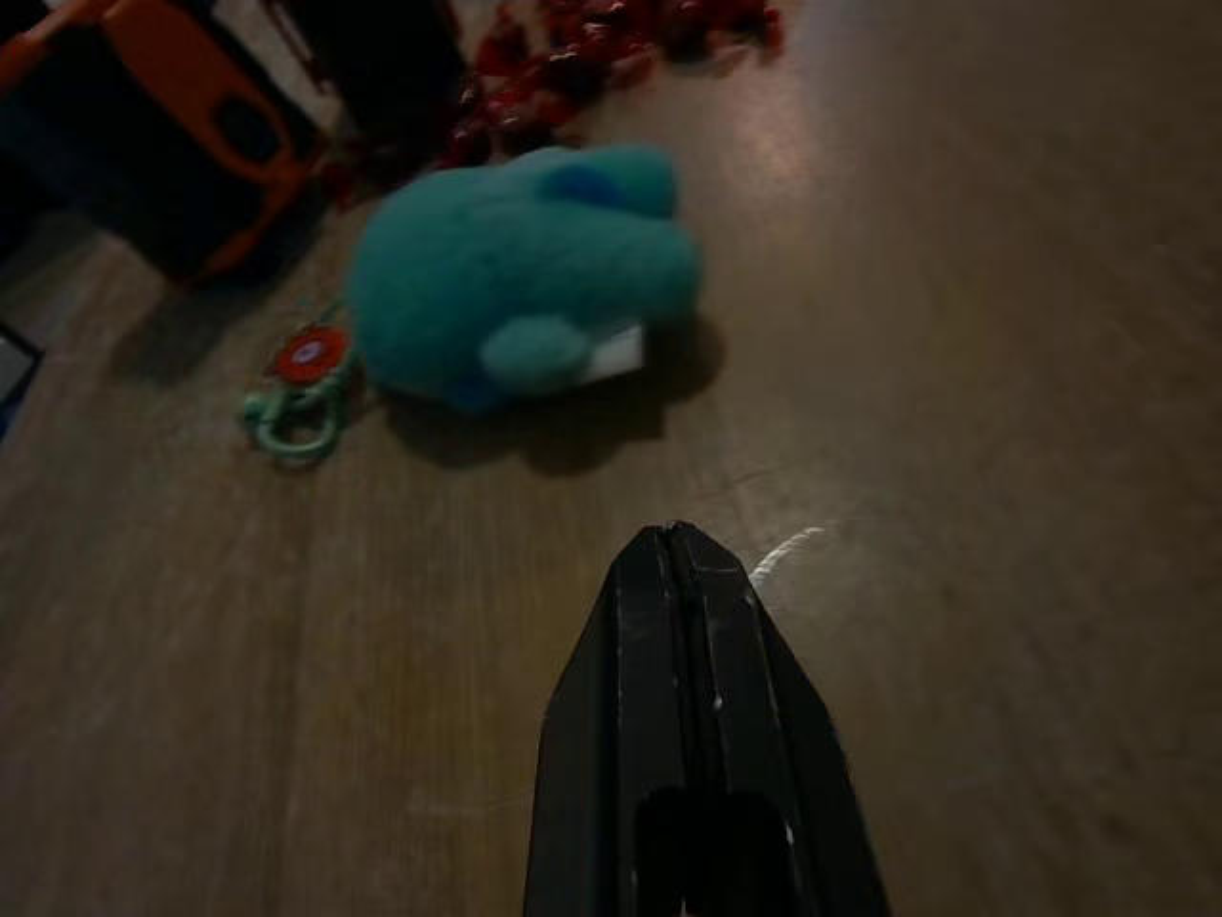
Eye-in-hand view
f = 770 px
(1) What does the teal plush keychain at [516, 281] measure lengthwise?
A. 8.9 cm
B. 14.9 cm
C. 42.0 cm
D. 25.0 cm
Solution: A
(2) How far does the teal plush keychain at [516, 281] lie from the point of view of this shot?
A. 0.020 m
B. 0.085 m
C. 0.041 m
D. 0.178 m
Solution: D
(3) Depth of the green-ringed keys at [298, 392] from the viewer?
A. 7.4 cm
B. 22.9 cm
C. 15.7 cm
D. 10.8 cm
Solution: B
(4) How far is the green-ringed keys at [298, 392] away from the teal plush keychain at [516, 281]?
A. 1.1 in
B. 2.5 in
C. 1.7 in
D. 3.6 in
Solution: D
